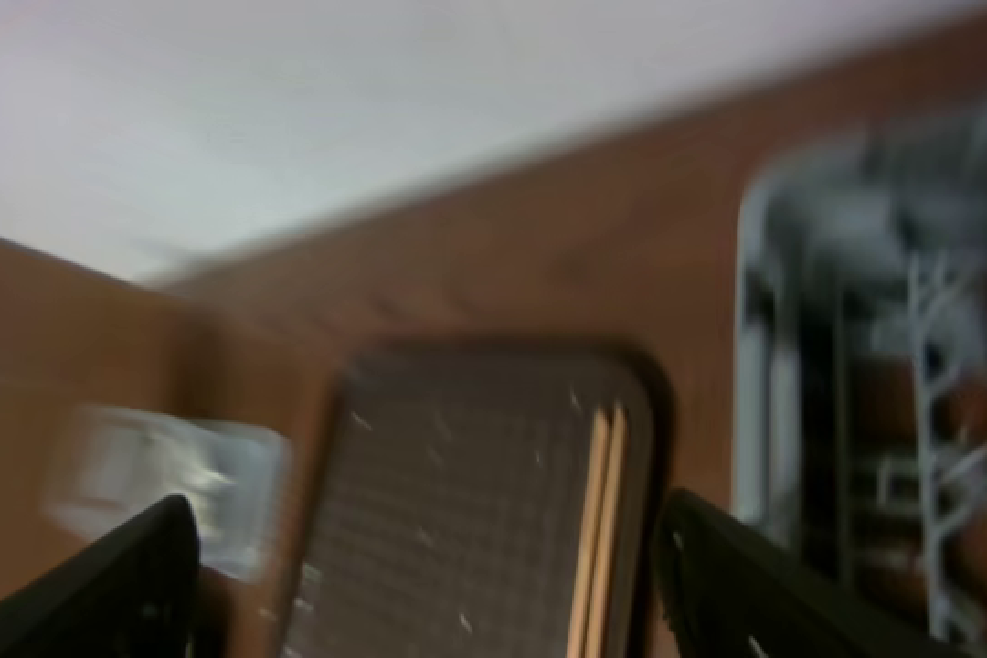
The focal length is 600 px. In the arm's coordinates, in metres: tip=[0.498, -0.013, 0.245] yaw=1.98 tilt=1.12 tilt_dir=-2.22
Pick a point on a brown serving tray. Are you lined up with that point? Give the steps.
Brown serving tray: at (441, 551)
Going straight down, the gripper lands at: (836, 600)
Error right in the picture ≈ -0.228 m
Error up in the picture ≈ 0.038 m
Picture right, in the arm's axes = (cos(yaw), sin(yaw)) = (cos(1.98), sin(1.98)) = (-0.398, 0.917)
Picture up, in the arm's axes = (-sin(yaw), cos(yaw)) = (-0.917, -0.398)
Move = error right · picture right + error up · picture up = -0.228 · (-0.398, 0.917) + 0.038 · (-0.917, -0.398) = (0.056, -0.224) m
Target = tip + move = (0.498, -0.013) + (0.056, -0.224) = (0.554, -0.237) m
Distance to move = √(0.056² + (-0.224)²) = 0.231 m
Lined up (within 0.02 m)? 0.231 ≥ 0.02, so no
